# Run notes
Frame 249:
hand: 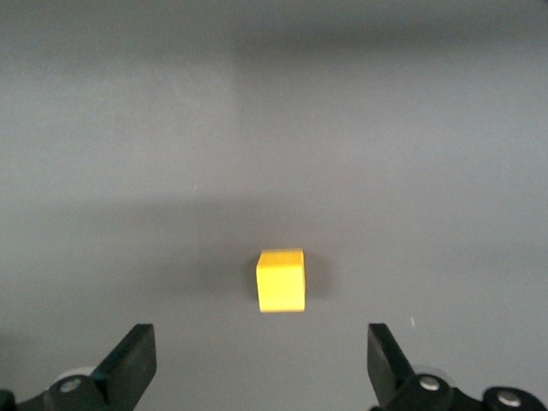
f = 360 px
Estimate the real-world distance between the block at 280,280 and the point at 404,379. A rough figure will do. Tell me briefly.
Roughly 28 centimeters.
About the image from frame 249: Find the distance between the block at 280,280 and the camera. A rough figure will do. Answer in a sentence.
Its depth is about 39 centimeters.
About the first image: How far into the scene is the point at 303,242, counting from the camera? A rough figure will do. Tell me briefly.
Somewhere near 43 centimeters.
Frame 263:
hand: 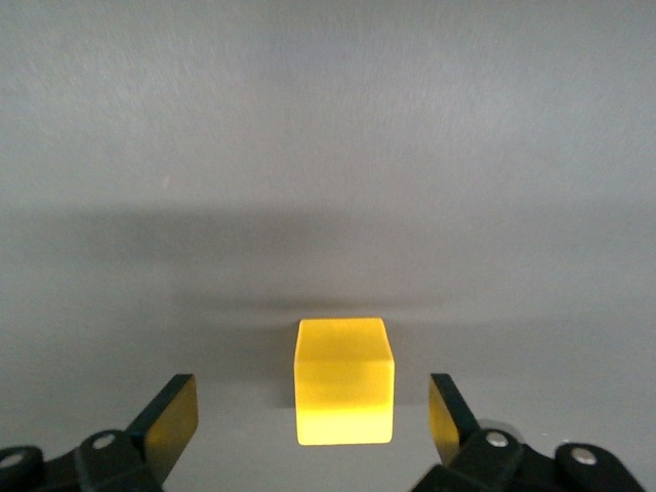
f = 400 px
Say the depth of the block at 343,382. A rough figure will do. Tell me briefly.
Somewhere near 19 centimeters.
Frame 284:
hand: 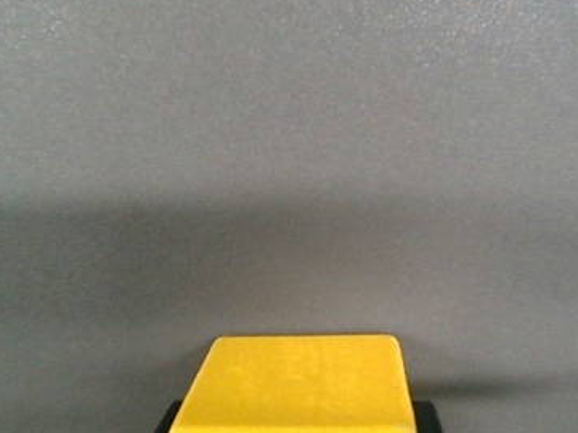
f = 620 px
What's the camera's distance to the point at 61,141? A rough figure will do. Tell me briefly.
About 16 centimeters from the camera.
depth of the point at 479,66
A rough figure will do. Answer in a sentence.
The point at 479,66 sits about 16 centimeters away.
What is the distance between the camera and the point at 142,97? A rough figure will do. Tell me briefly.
About 16 centimeters.
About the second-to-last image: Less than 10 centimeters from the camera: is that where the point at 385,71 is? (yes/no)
no
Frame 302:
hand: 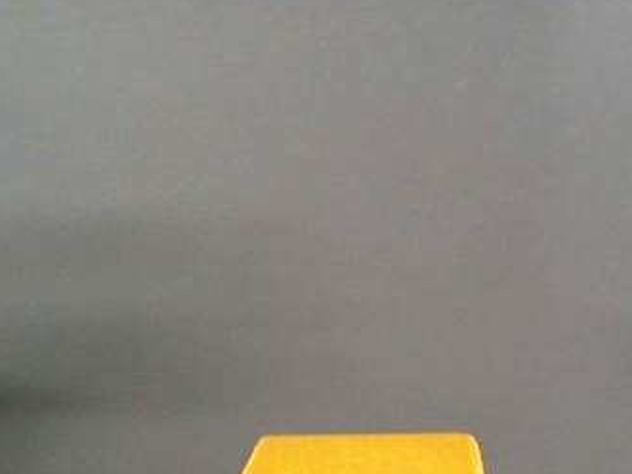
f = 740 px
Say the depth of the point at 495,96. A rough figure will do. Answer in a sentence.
I'd say 43 centimeters.
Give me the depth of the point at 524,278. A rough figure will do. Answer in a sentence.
It's roughly 45 centimeters from the lens.
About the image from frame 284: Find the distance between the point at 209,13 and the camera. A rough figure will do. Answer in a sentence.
It's 16 centimeters away.
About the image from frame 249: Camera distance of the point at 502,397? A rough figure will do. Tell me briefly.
Looks like 10 centimeters.
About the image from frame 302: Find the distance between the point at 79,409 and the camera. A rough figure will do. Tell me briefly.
Somewhere near 51 centimeters.
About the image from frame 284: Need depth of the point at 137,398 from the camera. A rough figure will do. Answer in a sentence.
That's 18 centimeters.
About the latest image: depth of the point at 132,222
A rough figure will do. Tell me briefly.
Maybe 47 centimeters.
